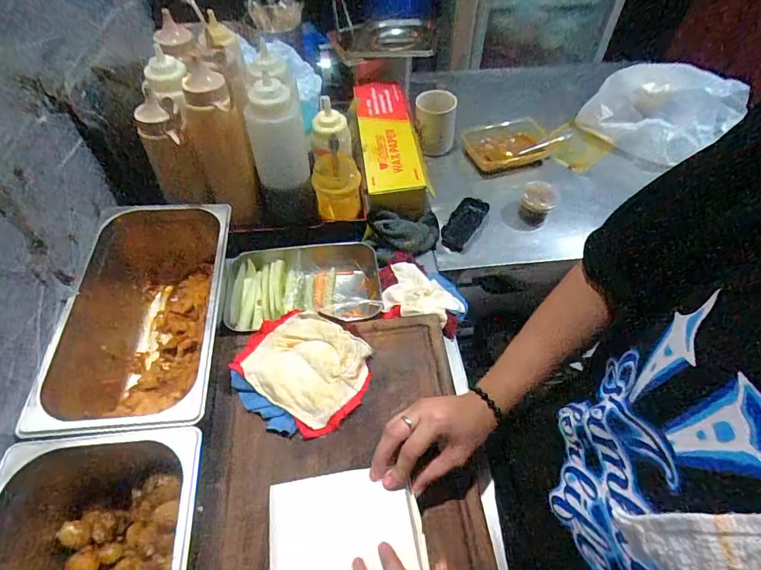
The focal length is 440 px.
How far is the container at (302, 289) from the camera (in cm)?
69.2
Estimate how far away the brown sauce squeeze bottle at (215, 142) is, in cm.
65.6
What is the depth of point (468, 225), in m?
0.777
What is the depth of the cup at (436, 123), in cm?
86.5
